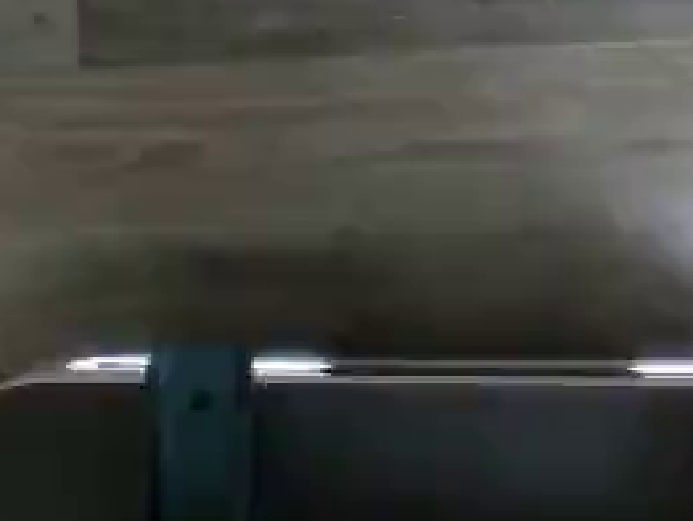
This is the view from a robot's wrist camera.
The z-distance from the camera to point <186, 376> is 25 in.
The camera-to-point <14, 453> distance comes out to 26 in.
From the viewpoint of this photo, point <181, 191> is 39 in away.
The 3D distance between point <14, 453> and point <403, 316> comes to 15 in.
